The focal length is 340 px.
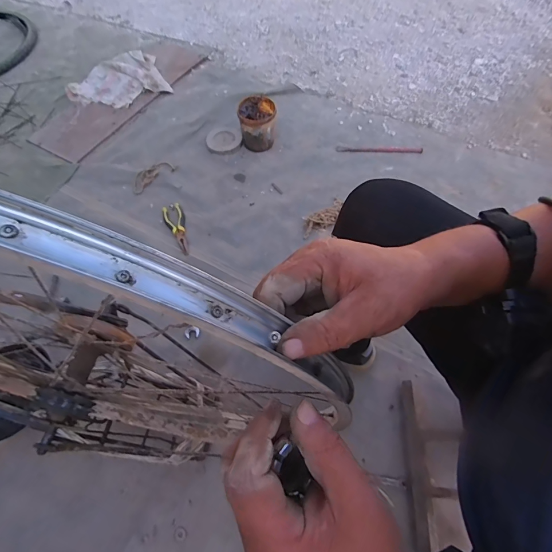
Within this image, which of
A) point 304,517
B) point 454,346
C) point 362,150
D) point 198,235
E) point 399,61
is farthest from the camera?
point 399,61

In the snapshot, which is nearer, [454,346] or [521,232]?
[521,232]

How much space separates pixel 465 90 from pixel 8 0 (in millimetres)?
2123

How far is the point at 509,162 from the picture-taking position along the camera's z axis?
41.28 inches

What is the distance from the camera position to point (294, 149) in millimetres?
1113

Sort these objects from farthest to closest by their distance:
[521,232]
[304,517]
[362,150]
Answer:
[362,150] > [521,232] > [304,517]

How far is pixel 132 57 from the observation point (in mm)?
1310

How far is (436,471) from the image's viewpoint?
0.68 meters

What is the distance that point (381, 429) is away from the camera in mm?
728

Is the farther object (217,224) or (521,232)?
(217,224)

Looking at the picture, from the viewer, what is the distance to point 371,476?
685 mm

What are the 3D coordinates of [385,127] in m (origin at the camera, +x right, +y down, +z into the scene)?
(0.374, -0.504, 1.168)

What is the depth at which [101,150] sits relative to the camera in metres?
1.12

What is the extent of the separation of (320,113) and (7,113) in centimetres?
111.6

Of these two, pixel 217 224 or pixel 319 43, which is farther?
pixel 319 43

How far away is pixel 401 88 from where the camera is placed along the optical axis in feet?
4.18

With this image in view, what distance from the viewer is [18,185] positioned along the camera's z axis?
1.06m

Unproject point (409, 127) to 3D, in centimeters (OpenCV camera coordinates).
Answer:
(45.1, -49.9, 115.7)

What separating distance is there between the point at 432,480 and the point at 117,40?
187.1 cm

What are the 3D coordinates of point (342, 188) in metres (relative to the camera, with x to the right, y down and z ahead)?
(0.196, -0.258, 1.014)

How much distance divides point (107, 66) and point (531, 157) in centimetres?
152.0

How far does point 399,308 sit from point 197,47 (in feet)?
5.30

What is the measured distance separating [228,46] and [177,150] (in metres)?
0.64
